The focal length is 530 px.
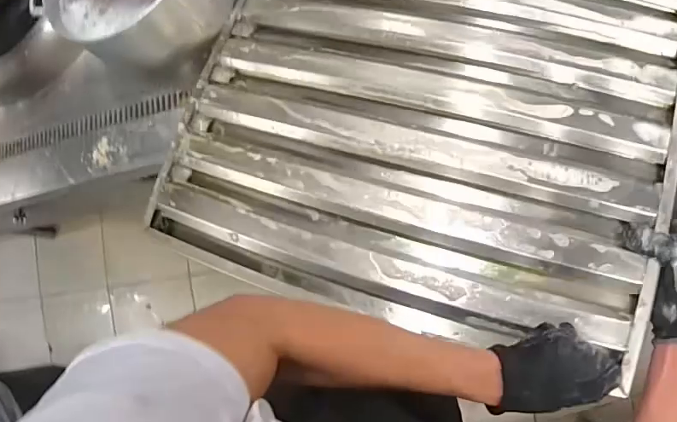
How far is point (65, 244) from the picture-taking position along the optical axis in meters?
1.690

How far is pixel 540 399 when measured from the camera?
444mm

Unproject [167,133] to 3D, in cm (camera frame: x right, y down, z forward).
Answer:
(-26.4, -11.2, 76.5)

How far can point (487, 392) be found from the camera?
0.448 metres

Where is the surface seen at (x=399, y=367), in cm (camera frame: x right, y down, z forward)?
(4.6, 12.9, 41.6)

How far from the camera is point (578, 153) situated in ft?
1.746

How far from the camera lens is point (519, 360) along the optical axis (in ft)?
1.470

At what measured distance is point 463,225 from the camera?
0.553 meters

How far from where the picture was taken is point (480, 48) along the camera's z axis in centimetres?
60.4

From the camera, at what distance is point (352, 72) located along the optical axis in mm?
652

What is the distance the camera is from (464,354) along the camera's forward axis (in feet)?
1.434

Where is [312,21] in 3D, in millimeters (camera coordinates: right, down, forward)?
(-43, -261, 698)
